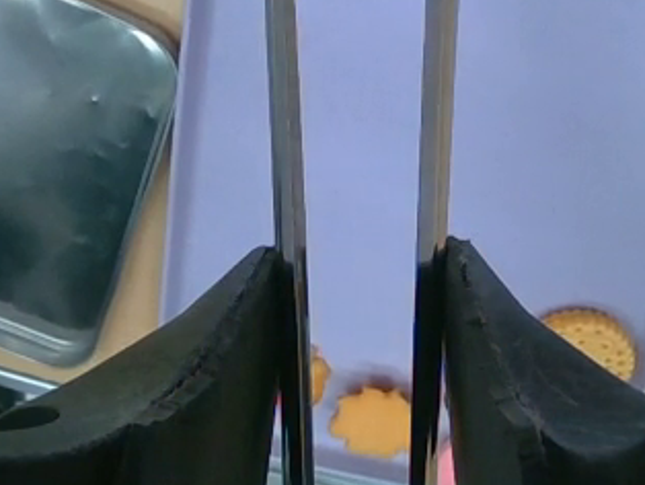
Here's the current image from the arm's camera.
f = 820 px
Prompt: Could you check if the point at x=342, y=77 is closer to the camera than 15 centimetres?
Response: No

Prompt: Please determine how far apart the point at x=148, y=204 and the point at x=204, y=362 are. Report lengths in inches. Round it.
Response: 11

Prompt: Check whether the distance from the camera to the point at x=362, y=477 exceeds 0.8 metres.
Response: No

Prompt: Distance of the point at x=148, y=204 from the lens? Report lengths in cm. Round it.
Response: 36

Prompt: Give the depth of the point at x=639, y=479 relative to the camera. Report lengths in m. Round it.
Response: 0.04

